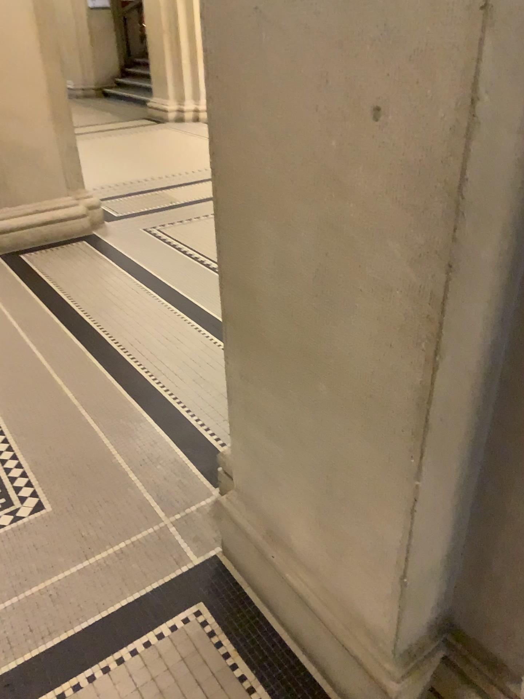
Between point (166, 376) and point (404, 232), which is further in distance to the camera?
point (166, 376)

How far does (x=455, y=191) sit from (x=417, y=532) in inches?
25.9

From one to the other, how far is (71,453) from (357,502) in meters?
1.45

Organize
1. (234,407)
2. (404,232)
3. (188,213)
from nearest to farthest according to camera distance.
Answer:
(404,232)
(234,407)
(188,213)

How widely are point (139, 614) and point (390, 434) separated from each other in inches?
41.5

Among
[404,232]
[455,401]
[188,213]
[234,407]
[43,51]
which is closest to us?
[404,232]

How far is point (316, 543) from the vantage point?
1362mm

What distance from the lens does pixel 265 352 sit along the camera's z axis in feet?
4.21

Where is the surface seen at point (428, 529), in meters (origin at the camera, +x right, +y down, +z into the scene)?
(0.32, 0.36, 1.12)

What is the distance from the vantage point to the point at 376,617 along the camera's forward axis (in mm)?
1230

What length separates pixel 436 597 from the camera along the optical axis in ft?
4.15

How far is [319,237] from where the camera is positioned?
1.01 meters

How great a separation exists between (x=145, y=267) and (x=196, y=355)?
4.18 feet

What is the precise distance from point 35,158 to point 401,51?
4.04 meters

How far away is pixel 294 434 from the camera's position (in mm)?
1288

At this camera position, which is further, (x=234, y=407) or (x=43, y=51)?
(x=43, y=51)

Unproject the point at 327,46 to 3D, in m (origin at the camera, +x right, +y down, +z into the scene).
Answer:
(0.10, -0.43, 0.85)

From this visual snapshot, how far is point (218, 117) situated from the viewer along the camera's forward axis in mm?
1138

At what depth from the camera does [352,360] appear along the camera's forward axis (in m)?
1.04

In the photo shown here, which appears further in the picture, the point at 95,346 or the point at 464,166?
the point at 95,346

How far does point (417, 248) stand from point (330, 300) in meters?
0.24

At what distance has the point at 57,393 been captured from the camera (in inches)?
104

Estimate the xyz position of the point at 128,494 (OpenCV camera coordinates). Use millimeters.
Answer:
(-474, 544, 2070)
